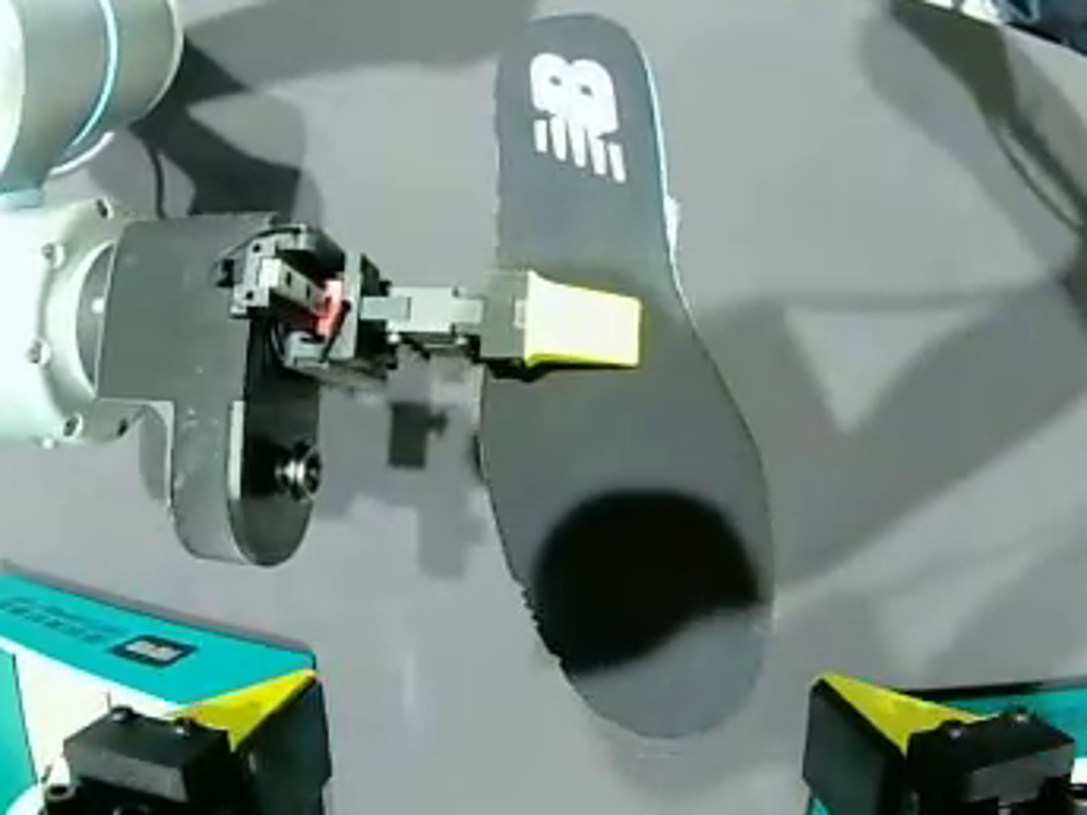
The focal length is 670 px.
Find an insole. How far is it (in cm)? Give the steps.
Location: (627, 418)
Endpoints: (479, 417), (710, 351)
Size in pixels = √((710 - 479)² + (417 - 351)²) = 240 px
Physical size ≈ 7.7 cm
Depth = focal length × physical size / size in pixels = 670 × 7.7 / 240 = 21.5 cm
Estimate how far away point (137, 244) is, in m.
0.178
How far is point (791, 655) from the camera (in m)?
0.464
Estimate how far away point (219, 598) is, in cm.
46.3
